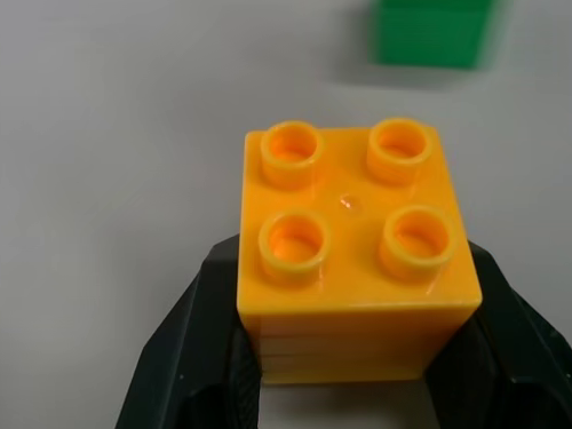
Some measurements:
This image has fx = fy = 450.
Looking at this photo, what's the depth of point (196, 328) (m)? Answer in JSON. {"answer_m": 0.065}
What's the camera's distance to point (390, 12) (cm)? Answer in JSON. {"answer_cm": 11.3}
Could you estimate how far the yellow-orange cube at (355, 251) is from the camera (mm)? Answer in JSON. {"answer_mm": 66}
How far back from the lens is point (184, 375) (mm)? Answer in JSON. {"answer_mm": 59}
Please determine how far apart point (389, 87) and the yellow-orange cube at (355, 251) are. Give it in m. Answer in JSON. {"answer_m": 0.073}
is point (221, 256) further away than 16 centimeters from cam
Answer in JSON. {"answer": false}
